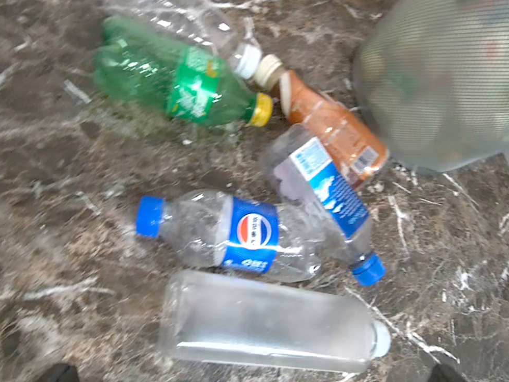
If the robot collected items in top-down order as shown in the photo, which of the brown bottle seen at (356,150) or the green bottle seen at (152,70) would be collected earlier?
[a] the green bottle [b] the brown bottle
a
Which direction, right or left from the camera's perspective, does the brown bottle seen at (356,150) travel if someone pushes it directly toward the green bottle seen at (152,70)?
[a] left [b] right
a
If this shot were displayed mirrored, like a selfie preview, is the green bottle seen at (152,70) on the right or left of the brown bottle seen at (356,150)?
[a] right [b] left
a
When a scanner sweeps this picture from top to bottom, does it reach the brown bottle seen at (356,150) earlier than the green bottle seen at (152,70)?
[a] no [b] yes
a
